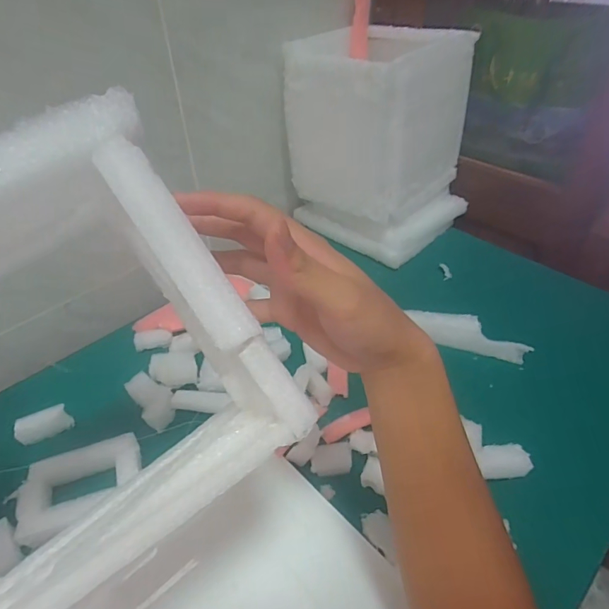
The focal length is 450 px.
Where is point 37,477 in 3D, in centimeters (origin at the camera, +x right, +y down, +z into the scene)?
(-26.8, 17.4, 45.3)

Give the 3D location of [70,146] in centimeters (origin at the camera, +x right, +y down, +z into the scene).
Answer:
(-10.3, -6.9, 19.7)

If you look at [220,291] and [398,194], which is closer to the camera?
[220,291]

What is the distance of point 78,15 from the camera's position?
48.4 cm

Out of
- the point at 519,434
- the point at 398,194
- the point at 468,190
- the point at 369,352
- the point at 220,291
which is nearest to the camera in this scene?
the point at 220,291

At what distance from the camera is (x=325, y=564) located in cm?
39.6

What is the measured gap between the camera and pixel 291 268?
21.6 centimetres

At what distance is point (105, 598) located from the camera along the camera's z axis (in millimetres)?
373

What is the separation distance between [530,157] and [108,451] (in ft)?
2.828

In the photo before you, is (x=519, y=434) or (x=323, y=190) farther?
(x=323, y=190)

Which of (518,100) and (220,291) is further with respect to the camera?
(518,100)

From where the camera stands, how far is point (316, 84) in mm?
660

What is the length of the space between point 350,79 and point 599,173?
40.2cm

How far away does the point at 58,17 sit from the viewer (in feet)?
1.543

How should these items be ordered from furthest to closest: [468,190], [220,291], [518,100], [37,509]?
1. [468,190]
2. [518,100]
3. [37,509]
4. [220,291]

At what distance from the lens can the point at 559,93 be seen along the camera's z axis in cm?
72.8

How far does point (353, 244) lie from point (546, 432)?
0.407m

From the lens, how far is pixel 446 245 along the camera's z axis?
784mm

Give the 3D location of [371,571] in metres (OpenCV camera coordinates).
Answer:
(0.058, 0.231, 0.390)

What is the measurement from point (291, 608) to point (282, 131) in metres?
0.676

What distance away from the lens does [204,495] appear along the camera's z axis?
0.195m

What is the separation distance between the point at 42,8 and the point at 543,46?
0.696 m

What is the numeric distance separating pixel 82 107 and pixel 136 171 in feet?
0.119
